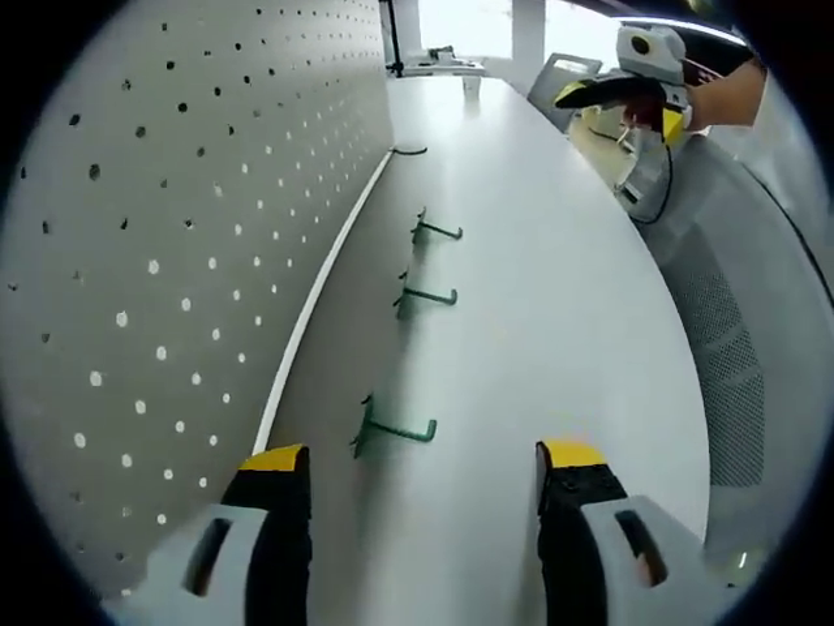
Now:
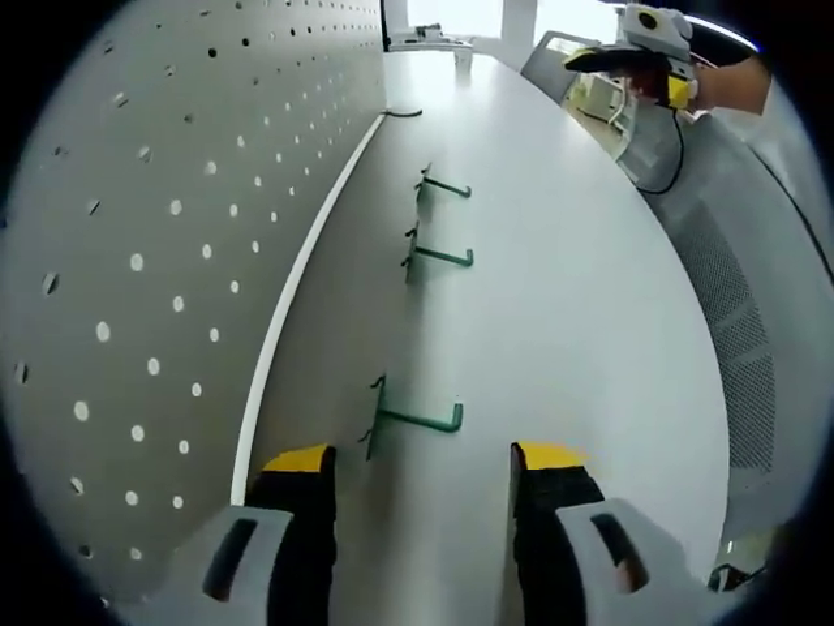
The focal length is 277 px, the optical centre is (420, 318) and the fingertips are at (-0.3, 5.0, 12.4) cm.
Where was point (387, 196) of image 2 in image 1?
[387, 239]
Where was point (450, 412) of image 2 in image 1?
[425, 426]
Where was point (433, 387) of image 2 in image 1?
[414, 405]
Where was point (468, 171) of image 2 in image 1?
[465, 211]
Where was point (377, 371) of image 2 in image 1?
[367, 390]
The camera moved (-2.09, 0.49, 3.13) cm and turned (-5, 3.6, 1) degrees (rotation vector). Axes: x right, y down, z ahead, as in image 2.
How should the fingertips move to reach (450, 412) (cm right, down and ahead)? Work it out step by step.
Same point in image 1: (425, 426)
Lens distortion: small
With the camera's turn undone = (425, 426) rotated by (5, -3.6, -1) degrees = (409, 399)
Disparity in x = 409 - 450 = -41 px
Pixels from centre = 409 - 420 = -11 px
Depth = (focal length · move right - pixels from centre · move ahead) / disparity = (277 · (-2.09) - (-11) · 3.13) / (-41) = (-578.93 - (-34.43)) / (-41) = -544.5 / (-41) = 13.3 cm
Right of the camera ≈ 1.5 cm
Down from the camera ≈ 4.7 cm
From the fingertips = (right, down, depth) - fingertips = (1.5, 4.7, 13.3) - (-0.3, 5.0, 12.4) = (1.8, -0.3, 0.9) cm
Between the fingers? maybe
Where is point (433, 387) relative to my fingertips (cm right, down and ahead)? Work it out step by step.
Same point in image 1: (414, 405)
Lens distortion: small
With the camera's turn undone = (414, 405) rotated by (5, -3.6, -1) degrees = (398, 380)
Disparity in x = 398 - 433 = -35 px
Pixels from centre = 398 - 420 = -22 px
Depth = (focal length · move right - pixels from centre · move ahead) / disparity = (277 · (-2.09) - (-22) · 3.13) / (-35) = (-578.93 - (-68.86)) / (-35) = -510.07 / (-35) = 14.6 cm
Right of the camera = (x - centre x) · depth / focal length = (433 - 420) · 14.6 / 277 = 0.7 cm
Down from the camera = (y - centre y) · depth / focal length = (387 - 318) · 14.6 / 277 = 3.6 cm
From the fingertips = (right, down, depth) - fingertips = (0.7, 3.6, 14.6) - (-0.3, 5.0, 12.4) = (1.0, -1.4, 2.2) cm
Between the fingers? no
